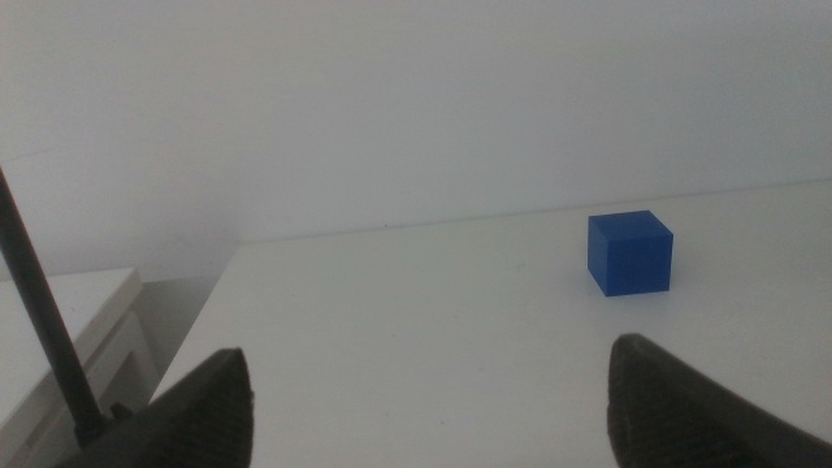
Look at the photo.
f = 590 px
Distance, please: fingertips to the blue cube. Tell me briefly.
Answer:
Estimated at 374 mm.
